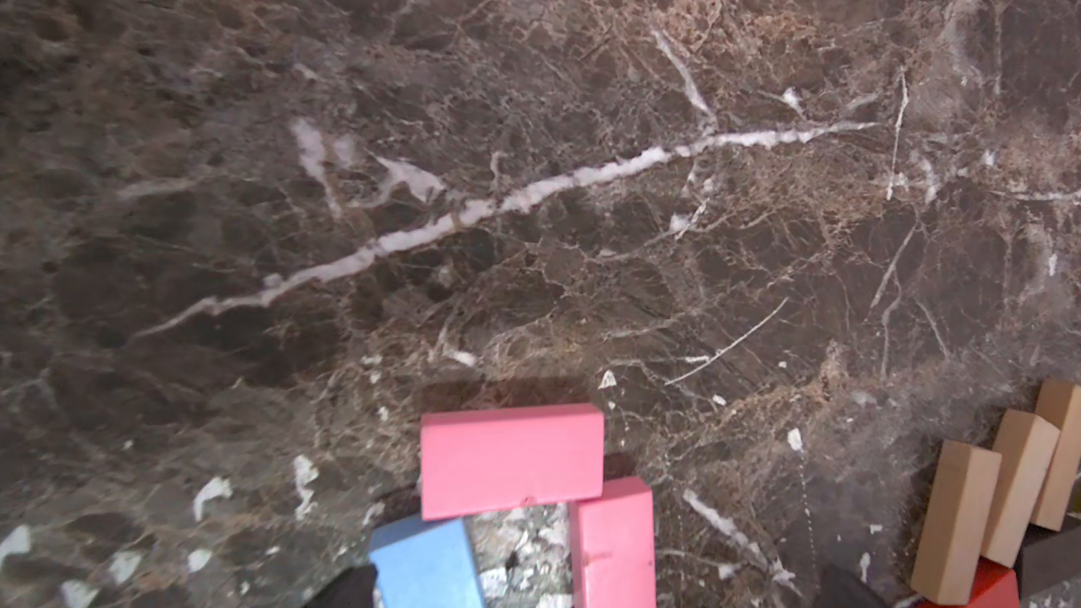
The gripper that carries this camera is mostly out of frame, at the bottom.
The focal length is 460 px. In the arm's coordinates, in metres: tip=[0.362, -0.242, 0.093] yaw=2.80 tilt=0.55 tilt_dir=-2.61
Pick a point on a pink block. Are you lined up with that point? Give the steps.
Pink block: at (503, 459)
Going straight down, the gripper lands at: (528, 485)
Error right in the image ≈ -0.009 m
Error up in the image ≈ 0.010 m
Image right, in the arm's axes = (cos(yaw), sin(yaw)) = (cos(2.80), sin(2.80)) = (-0.942, 0.335)
Image up, in the arm's axes = (-sin(yaw), cos(yaw)) = (-0.335, -0.942)
Move = error right × image right + error up × image up = -0.009 × (-0.942, 0.335) + 0.010 × (-0.335, -0.942) = (0.005, -0.012) m
Target = tip + move = (0.362, -0.242) + (0.005, -0.012) = (0.367, -0.254) m
Distance to move = √(0.005² + (-0.012)²) = 0.013 m
Lined up (within 0.02 m)? 0.013 < 0.02, so yes
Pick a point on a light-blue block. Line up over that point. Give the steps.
Light-blue block: at (421, 553)
Going straight down, the gripper lands at: (528, 485)
Error right in the image ≈ -0.034 m
Error up in the image ≈ -0.016 m
Image right, in the arm's axes = (cos(yaw), sin(yaw)) = (cos(2.80), sin(2.80)) = (-0.942, 0.335)
Image up, in the arm's axes = (-sin(yaw), cos(yaw)) = (-0.335, -0.942)
Move = error right × image right + error up × image up = -0.034 × (-0.942, 0.335) + (-0.016) × (-0.335, -0.942) = (0.037, 0.004) m
Target = tip + move = (0.362, -0.242) + (0.037, 0.004) = (0.399, -0.238) m
Distance to move = √(0.037² + 0.004²) = 0.037 m
Lined up before moving (within 0.02 m)? 0.037 ≥ 0.02, so no
